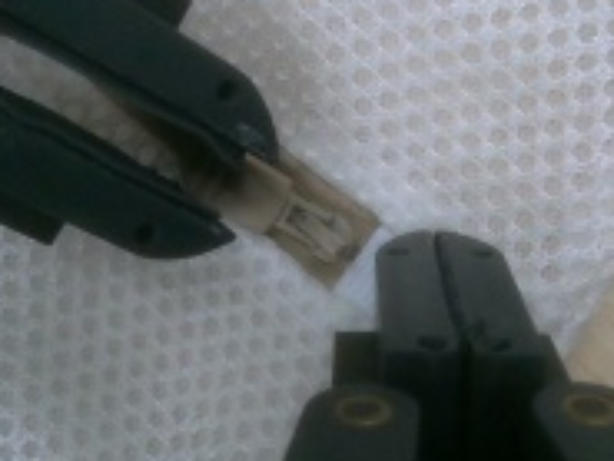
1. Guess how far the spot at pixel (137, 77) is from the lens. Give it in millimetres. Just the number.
90
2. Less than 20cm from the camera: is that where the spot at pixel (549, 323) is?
yes
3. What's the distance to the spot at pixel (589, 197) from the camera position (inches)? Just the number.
4.2
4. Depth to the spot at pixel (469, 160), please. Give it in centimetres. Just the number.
11.0
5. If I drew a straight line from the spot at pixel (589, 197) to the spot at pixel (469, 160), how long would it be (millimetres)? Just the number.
19
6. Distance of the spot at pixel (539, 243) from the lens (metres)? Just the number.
0.108
